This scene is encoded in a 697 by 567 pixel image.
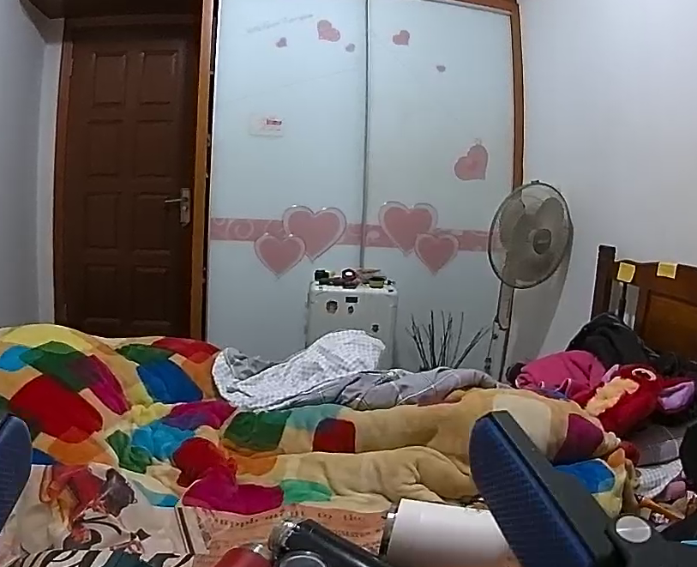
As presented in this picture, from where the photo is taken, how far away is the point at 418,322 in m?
2.496

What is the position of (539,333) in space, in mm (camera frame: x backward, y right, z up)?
(-2346, 899, -231)

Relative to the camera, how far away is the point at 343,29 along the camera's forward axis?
7.431ft

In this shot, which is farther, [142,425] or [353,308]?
[353,308]

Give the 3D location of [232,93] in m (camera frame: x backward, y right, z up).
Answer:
(-2.227, -0.501, 0.855)

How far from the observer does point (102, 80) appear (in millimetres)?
2626

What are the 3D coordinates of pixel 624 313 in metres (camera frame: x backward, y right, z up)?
(-1.664, 0.974, -0.109)

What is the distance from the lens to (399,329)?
2.463m

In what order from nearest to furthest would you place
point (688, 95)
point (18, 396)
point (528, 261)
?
point (18, 396)
point (688, 95)
point (528, 261)

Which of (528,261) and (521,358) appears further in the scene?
(521,358)

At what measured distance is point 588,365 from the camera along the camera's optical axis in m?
1.509

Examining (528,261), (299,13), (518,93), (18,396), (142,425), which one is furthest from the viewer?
(518,93)

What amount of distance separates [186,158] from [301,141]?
0.828m

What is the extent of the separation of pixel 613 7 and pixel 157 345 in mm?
1970

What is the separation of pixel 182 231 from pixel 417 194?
4.341ft

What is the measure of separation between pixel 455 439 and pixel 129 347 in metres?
0.856

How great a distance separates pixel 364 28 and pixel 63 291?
87.27 inches

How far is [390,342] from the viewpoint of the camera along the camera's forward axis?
7.163 feet

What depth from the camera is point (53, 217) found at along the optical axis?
8.799ft

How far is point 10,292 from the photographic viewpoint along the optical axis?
233.0cm

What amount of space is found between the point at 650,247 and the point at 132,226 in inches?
100.81

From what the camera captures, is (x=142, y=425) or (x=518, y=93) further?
(x=518, y=93)

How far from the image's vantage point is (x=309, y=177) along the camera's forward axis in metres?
2.352
